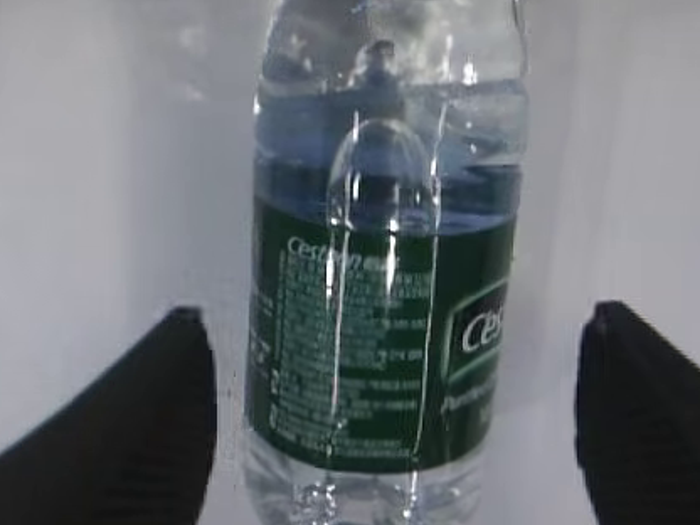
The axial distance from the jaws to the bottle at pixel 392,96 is 5.1cm.
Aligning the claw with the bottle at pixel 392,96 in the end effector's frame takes 0.1cm right and 1.8cm up.
